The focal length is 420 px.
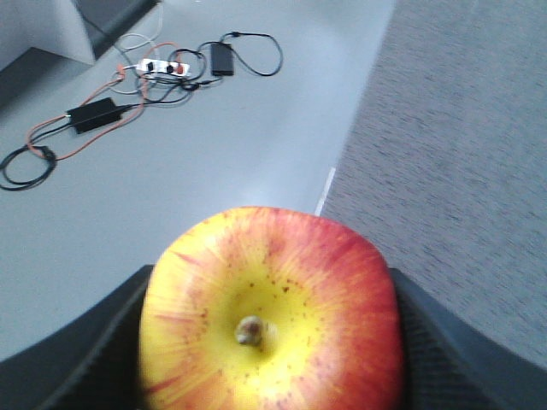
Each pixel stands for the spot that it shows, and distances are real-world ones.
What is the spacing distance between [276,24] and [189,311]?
2.264 meters

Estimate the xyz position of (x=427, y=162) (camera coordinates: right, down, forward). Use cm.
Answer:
(17.7, -3.4, 48.2)

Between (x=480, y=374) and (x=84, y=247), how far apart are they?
1393 mm

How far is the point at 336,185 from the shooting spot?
0.452 meters

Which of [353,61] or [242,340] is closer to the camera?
[242,340]

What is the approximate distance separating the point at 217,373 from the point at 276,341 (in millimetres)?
14

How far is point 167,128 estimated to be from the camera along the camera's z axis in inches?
65.10

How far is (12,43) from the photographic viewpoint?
5.871 feet

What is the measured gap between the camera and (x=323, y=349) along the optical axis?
0.291 ft

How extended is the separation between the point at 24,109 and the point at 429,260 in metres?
1.716

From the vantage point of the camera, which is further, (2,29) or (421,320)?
(2,29)

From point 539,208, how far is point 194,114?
4.712 feet

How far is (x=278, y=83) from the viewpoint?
1.888 meters

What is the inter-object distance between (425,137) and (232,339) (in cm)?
46.7

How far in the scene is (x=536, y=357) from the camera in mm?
355

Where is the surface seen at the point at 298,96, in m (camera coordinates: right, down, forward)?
(0.114, -0.424, 1.848)

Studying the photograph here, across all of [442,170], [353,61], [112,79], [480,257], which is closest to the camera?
[480,257]

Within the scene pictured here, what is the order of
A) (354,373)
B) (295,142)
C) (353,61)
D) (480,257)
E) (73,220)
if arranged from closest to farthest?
1. (354,373)
2. (480,257)
3. (73,220)
4. (295,142)
5. (353,61)

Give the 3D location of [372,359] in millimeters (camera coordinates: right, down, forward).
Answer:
(21, 35, 88)

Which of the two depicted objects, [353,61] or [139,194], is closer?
[139,194]

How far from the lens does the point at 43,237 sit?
1.321m

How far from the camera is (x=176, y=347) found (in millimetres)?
89

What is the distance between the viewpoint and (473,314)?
0.374 meters
